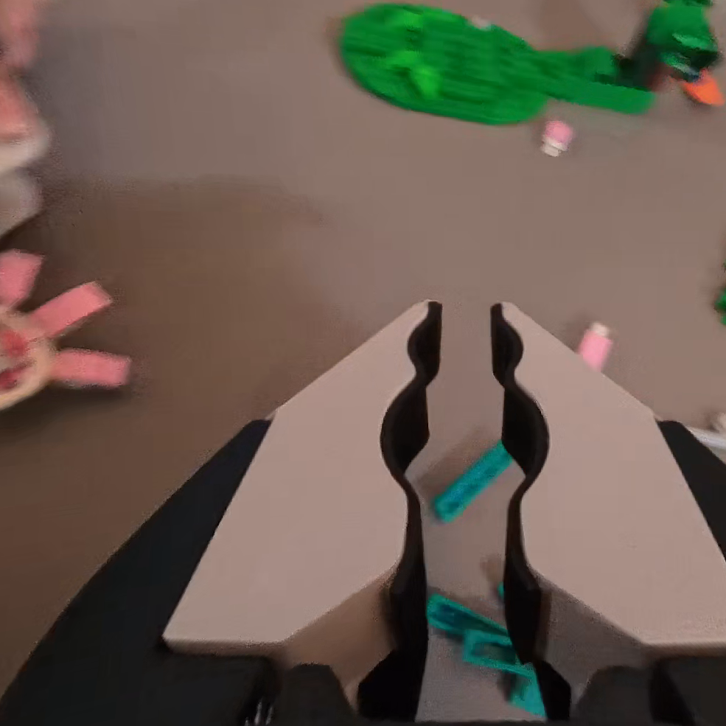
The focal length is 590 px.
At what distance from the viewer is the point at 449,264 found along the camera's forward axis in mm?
221

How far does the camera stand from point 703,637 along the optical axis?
0.059 m

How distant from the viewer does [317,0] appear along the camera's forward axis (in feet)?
0.917

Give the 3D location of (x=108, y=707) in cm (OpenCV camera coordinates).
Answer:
(-2.4, 3.4, 6.5)

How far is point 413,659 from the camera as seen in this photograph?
0.164m

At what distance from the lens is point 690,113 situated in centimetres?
26.9

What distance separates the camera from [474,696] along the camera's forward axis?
0.526ft

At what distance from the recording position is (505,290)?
8.58 inches

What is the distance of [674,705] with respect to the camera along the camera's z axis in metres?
0.055

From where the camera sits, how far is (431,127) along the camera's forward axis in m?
0.251
